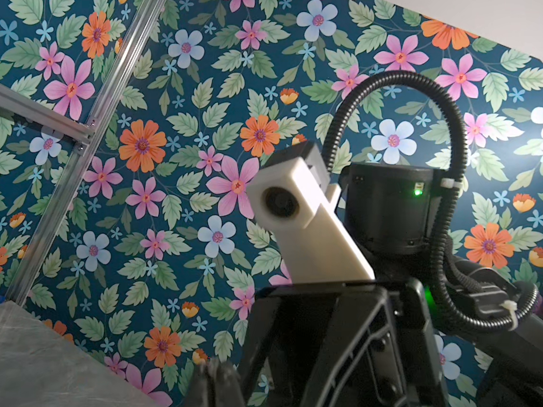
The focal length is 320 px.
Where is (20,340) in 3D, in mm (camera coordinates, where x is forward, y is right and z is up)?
(549, -486, -249)

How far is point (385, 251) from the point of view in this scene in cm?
24.9

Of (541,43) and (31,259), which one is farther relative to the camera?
(541,43)

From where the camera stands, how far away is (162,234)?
2.331 feet

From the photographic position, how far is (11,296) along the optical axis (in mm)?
657

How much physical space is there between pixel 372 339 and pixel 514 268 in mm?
702

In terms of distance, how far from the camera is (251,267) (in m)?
0.715

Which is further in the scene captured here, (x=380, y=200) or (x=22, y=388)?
(x=22, y=388)

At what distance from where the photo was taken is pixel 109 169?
71.2 centimetres

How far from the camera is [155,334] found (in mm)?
703

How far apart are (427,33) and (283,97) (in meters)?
0.318

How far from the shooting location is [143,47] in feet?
2.390

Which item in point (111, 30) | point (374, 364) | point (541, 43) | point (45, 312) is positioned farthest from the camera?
point (541, 43)

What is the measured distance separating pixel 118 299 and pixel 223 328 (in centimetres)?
25.2

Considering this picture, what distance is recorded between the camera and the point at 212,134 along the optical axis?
722 mm

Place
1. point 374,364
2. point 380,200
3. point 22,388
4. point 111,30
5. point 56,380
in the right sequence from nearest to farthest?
point 374,364 → point 380,200 → point 22,388 → point 56,380 → point 111,30

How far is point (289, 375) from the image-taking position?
19.0cm

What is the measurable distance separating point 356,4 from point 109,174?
66.4 cm

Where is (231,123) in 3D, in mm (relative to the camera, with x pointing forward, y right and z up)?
(724, -97, 170)

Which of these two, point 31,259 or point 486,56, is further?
point 486,56

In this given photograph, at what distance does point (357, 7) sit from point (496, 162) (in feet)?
1.360

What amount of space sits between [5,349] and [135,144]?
459 mm

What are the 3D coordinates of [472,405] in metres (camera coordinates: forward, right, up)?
(0.714, 0.383, -0.371)
